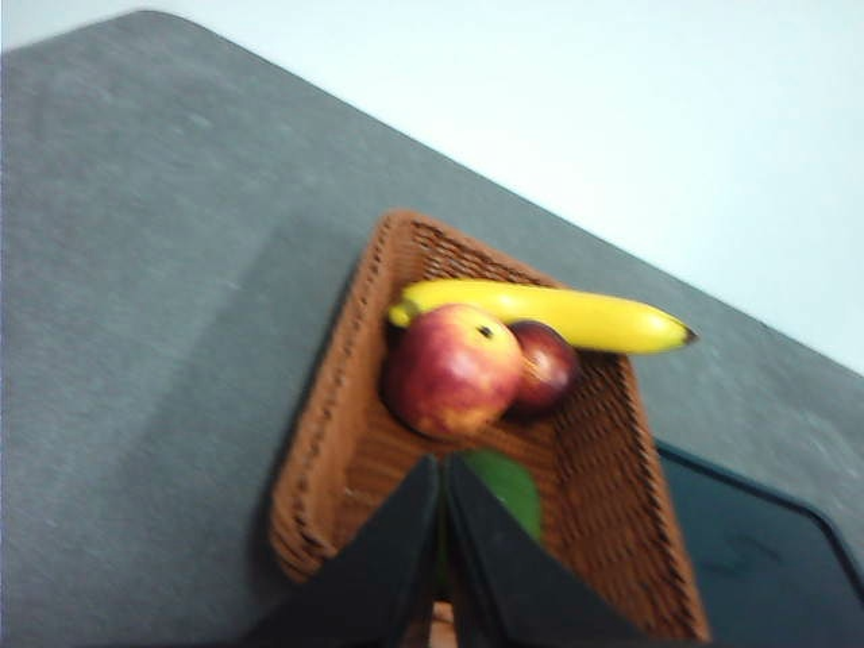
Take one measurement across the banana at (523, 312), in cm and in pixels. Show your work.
Real size ≈ 19.0 cm
Edges: (402, 297), (695, 335)
Size in pixels = √((695 − 402)² + (335 − 297)²) = 295 px
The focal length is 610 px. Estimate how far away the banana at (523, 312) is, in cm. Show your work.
Distance from the camera = focal length × real size ÷ size in pixels = 610 × 19.0 ÷ 295 = 39.3 cm
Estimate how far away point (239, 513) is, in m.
0.269
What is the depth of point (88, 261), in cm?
33.3
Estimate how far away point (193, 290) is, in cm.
35.5
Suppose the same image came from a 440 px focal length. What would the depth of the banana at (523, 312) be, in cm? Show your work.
Distance from the camera = focal length × real size ÷ size in pixels = 440 × 19.0 ÷ 295 = 28.3 cm
